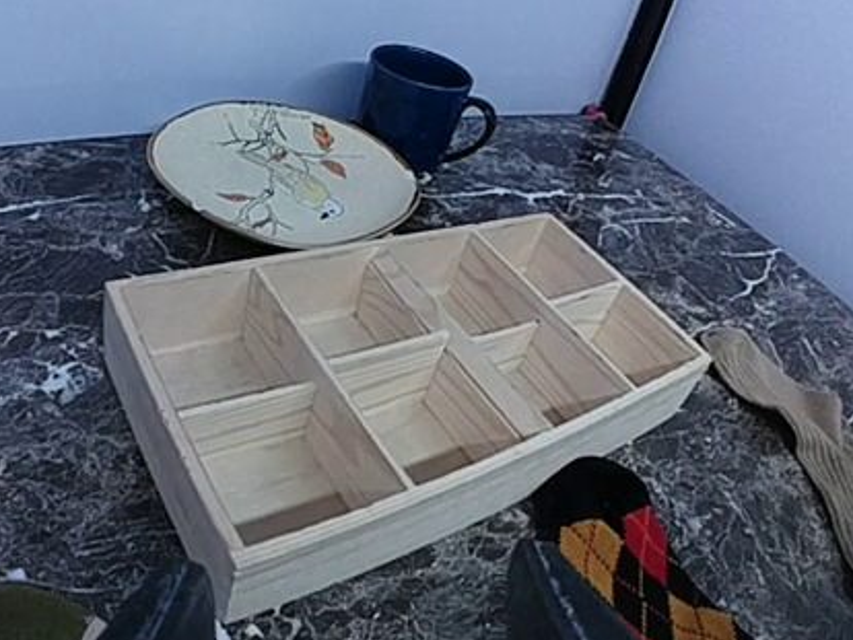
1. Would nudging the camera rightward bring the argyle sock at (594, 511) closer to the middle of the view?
yes
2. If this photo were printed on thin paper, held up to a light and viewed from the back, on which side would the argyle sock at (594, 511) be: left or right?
left
